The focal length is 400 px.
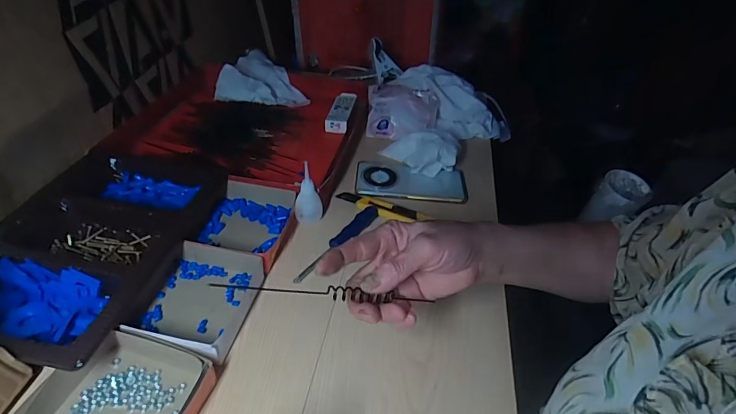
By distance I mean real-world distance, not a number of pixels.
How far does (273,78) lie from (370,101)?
0.736 feet

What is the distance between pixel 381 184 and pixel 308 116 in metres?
0.234

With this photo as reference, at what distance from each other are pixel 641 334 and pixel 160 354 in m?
0.409

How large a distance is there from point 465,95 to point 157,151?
0.533 m

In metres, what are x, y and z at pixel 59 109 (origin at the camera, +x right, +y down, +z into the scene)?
(-0.383, -0.121, 0.499)

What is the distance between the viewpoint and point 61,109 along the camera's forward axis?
501mm

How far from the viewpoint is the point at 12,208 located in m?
0.469

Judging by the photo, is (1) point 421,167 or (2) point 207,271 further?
(1) point 421,167

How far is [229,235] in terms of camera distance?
520 mm

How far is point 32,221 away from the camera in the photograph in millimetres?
473

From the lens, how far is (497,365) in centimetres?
41.4

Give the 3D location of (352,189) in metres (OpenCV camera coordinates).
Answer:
(-0.024, -0.026, 0.601)

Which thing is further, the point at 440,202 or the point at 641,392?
the point at 440,202

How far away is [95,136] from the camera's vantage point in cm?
57.2

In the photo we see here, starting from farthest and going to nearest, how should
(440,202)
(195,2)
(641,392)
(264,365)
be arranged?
(195,2), (440,202), (264,365), (641,392)

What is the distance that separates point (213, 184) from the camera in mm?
570

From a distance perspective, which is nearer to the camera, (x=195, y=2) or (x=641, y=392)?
(x=641, y=392)

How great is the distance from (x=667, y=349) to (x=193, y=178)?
0.557 meters

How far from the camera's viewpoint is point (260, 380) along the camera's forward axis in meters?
0.376

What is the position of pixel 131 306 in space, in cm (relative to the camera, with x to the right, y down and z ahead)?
(-24.4, 10.3, 41.5)

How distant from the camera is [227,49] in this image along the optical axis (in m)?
0.930

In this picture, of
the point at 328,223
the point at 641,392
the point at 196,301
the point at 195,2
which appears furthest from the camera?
the point at 195,2

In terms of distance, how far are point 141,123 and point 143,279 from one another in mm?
327
